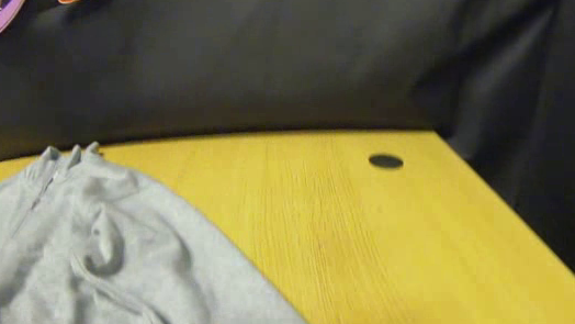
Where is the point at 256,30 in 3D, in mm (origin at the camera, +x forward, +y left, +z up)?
(581, 76, 254)

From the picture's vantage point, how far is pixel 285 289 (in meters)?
0.30

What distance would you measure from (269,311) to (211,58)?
0.49m

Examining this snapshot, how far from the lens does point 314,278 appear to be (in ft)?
1.03

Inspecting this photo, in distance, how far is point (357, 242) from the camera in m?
0.36

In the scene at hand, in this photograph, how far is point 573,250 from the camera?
0.53 m

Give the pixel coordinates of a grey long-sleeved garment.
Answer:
(67, 270)

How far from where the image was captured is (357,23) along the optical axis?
1.884ft

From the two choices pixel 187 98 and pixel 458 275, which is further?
pixel 187 98

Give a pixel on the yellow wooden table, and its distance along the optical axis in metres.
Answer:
(397,249), 0.341 metres

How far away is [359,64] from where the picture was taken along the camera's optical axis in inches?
23.68

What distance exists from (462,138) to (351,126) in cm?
23.2

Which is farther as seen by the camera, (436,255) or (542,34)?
(542,34)

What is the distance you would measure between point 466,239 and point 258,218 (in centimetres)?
24.4

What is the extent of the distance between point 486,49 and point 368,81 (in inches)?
9.89

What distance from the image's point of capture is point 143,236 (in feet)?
1.13

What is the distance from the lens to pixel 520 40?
0.57 meters

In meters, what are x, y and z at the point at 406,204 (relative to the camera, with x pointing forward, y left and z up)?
(0.422, -0.149, -0.061)
